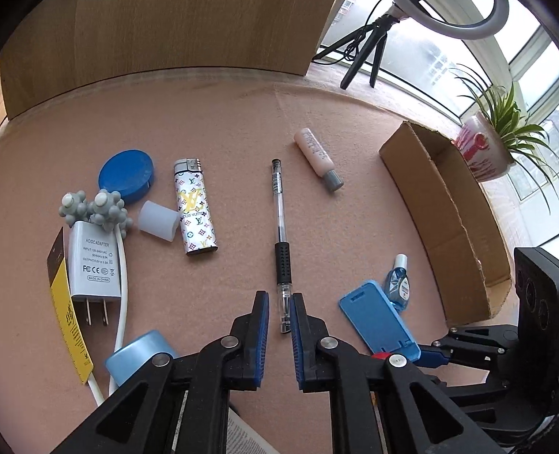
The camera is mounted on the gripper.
Looking through the camera, point (323,61) is about 405 millimeters away.
Measured from the camera, the closer of point (392,367) and point (334,106) is point (392,367).
The range from the camera to point (341,53) is 422 millimeters.
The distance from the camera to point (401,391) is 48 millimeters.
Of point (218,314) and point (455,201), the lower depth value goes to point (218,314).
